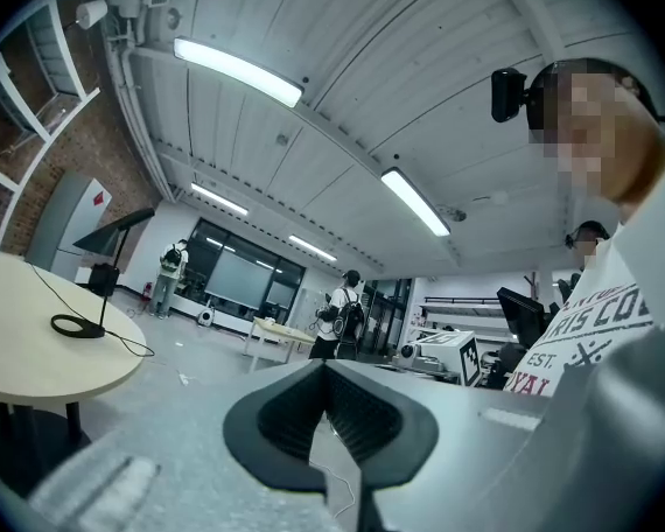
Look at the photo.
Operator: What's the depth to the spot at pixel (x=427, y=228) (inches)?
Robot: 97.8 inches
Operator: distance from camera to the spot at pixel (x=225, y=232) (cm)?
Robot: 440.4 centimetres
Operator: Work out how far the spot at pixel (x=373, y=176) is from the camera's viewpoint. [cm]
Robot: 172.9 centimetres
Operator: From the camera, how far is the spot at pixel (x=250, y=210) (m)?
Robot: 3.765 metres
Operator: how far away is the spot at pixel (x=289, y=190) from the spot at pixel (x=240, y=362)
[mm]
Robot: 2977 millimetres
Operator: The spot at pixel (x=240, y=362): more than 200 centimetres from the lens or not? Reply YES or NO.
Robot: YES
